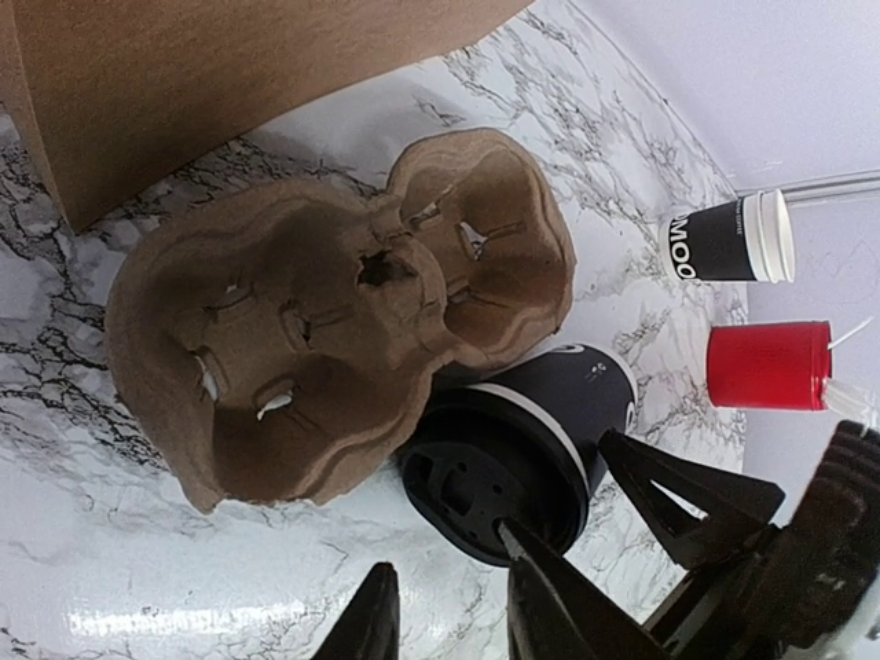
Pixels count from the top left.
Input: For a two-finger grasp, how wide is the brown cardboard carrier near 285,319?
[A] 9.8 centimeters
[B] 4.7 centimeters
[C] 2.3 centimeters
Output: [A]
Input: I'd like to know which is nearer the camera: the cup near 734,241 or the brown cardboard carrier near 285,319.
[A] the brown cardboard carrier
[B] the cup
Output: [A]
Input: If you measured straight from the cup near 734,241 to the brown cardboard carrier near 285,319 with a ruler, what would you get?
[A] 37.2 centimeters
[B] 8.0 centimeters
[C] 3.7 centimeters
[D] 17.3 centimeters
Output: [A]
